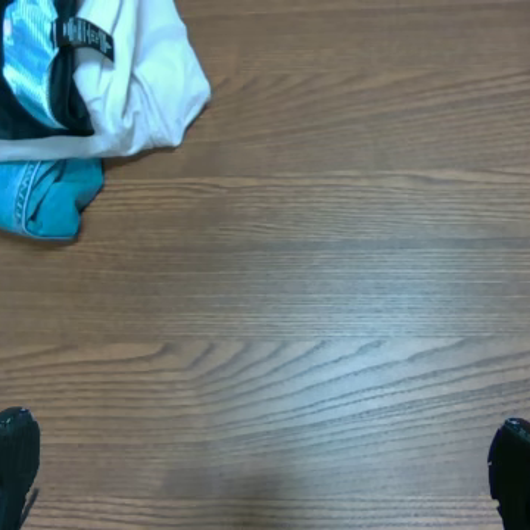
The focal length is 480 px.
gripper to the fabric seen at <25, 198>: go left or go right?
[A] right [B] left
Answer: [B]
To get my fingers lined up with the small black label, which way and how far do I move sideways?
[A] 158 millimeters right [B] 158 millimeters left
Answer: [B]
How far away from the viewer does the fabric seen at <25, 198> sit?
[A] 295 millimeters [B] 414 millimeters
Answer: [B]
